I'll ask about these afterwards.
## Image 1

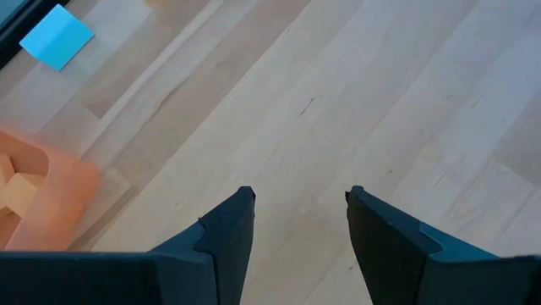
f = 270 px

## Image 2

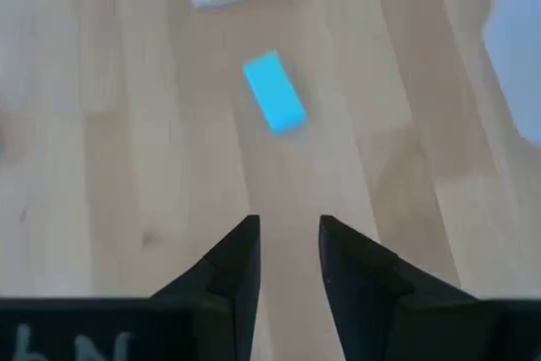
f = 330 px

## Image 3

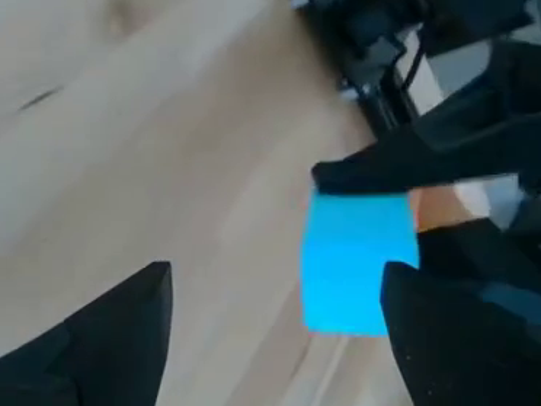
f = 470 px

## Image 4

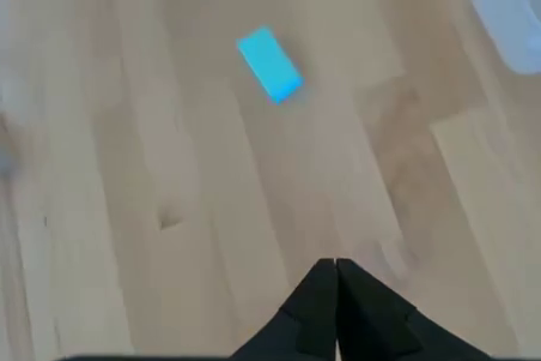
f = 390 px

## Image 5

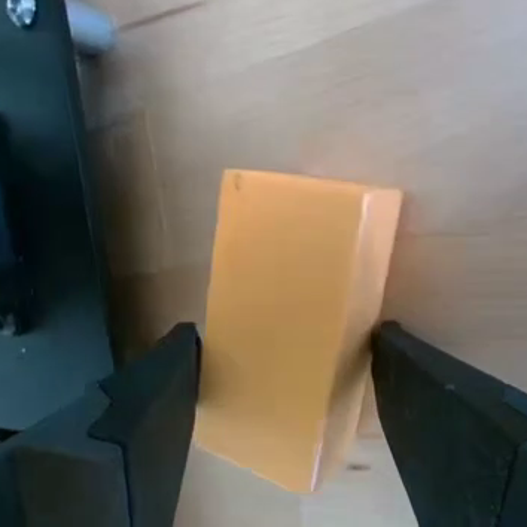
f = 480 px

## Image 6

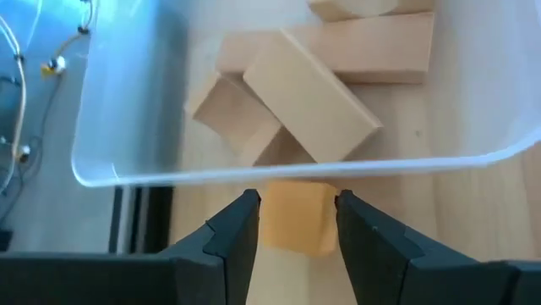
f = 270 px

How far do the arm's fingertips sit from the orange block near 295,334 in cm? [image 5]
1.1 centimeters

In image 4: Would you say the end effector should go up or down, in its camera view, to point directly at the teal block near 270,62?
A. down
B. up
B. up

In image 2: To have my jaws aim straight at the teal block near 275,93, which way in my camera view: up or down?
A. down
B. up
B. up

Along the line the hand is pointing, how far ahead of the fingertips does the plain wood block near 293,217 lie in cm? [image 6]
1.0 centimeters

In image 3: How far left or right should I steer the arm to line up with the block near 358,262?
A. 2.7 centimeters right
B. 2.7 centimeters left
A. 2.7 centimeters right

